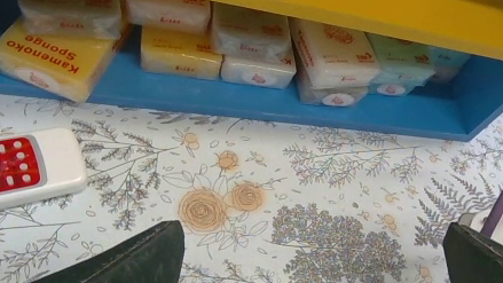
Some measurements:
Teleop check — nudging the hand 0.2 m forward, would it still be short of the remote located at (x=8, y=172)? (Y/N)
N
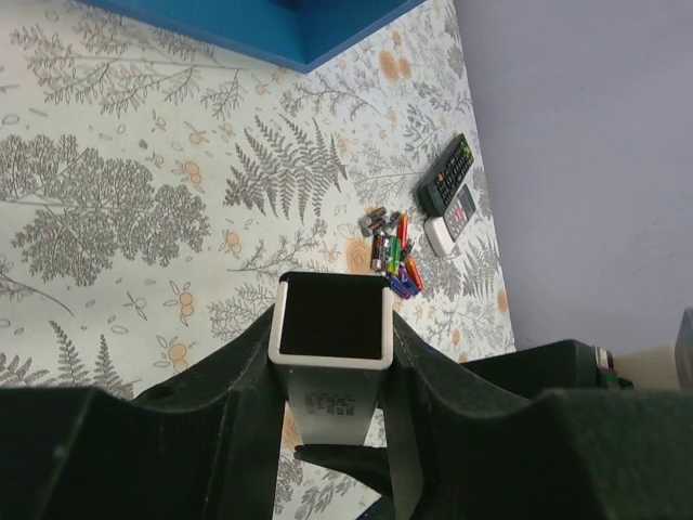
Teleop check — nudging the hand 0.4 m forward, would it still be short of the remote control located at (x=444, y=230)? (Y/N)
N
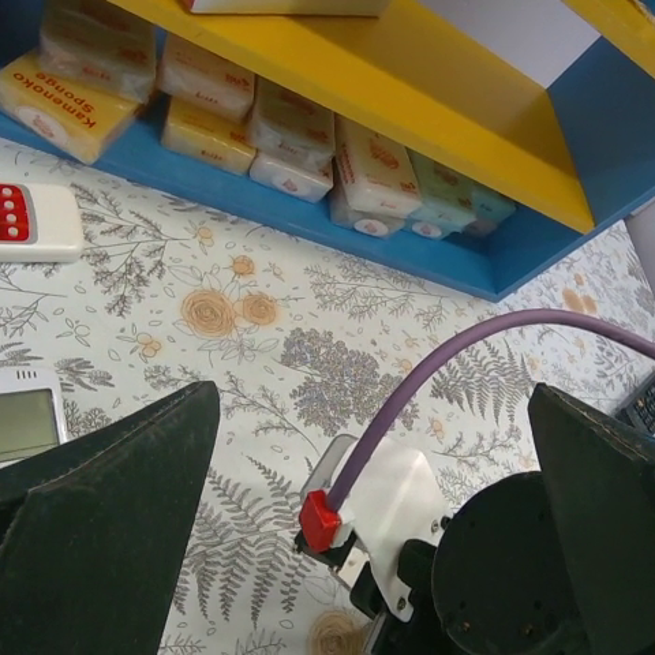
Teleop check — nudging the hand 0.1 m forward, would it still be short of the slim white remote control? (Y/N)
Y
